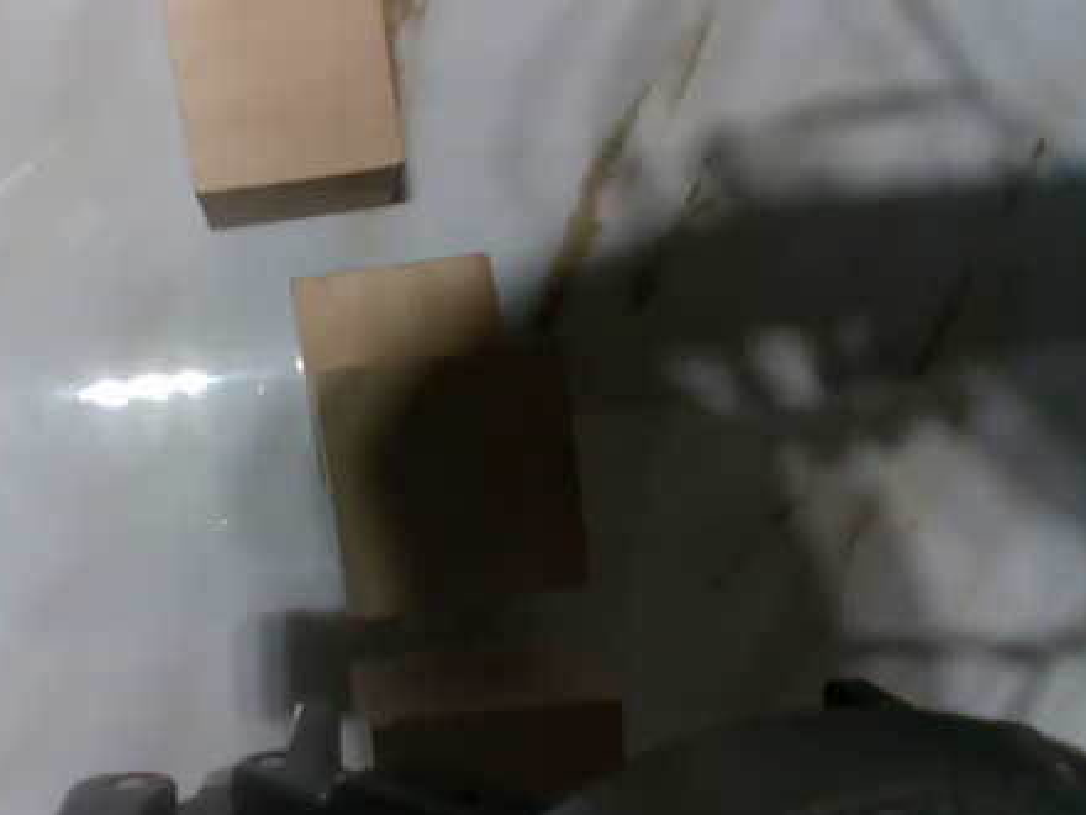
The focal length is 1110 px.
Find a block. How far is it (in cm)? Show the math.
Position in the image: (280, 60)
Endpoints: (184, 116), (392, 85)
Span in the image = √((392 - 184)² + (116 - 85)²) = 210 px
True span ≈ 4.9 cm
Distance = focal length × true span / span in the image = 1110 × 4.9 / 210 = 25.9 cm
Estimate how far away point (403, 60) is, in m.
0.311
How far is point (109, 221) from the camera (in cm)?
30.4
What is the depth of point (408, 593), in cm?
22.0
